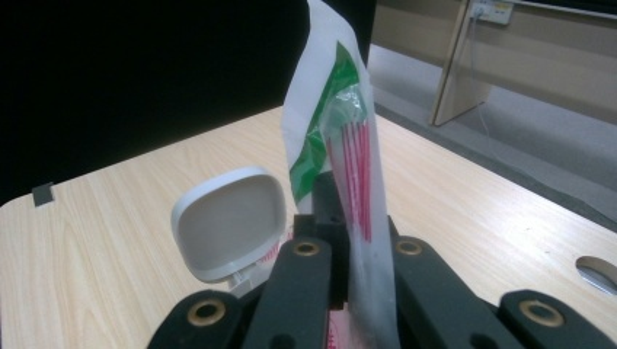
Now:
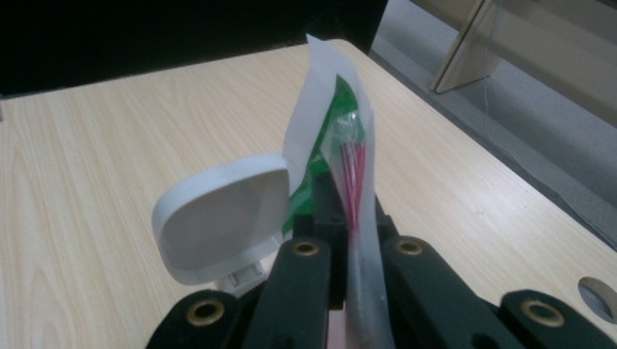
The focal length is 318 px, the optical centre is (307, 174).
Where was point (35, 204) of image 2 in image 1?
[83, 260]
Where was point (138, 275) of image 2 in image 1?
[169, 306]
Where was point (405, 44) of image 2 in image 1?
[397, 88]
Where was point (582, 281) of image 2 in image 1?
[581, 261]
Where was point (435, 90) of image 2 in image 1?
[434, 124]
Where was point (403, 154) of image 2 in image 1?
[391, 176]
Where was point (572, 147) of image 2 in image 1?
[585, 153]
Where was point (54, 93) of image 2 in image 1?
[92, 173]
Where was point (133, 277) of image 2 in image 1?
[164, 307]
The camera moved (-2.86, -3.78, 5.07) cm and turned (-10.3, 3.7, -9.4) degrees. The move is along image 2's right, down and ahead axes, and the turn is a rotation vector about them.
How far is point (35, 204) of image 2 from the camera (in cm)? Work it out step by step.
In image 1: (83, 260)
Lens distortion: small
Corrected for the turn = (83, 260) rotated by (10.3, -3.7, 9.4) degrees = (49, 164)
Disparity in y = 164 - 204 = -40 px
Pixels from centre = 164 - 174 = -10 px
Depth = (focal length * move down - pixels from centre * move ahead) / disparity = (318 * (-3.78) - (-10) * 5.07) / (-40) = (-1202.04 - (-50.7)) / (-40) = -1151.34 / (-40) = 28.8 cm
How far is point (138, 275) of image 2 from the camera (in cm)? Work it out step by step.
In image 1: (169, 306)
Lens distortion: small
Corrected for the turn = (169, 306) rotated by (10.3, -3.7, 9.4) degrees = (137, 221)
Disparity in y = 221 - 275 = -54 px
Pixels from centre = 221 - 174 = 47 px
Depth = (focal length * move down - pixels from centre * move ahead) / disparity = (318 * (-3.78) - 47 * 5.07) / (-54) = (-1202.04 - 238.29) / (-54) = -1440.33 / (-54) = 26.7 cm
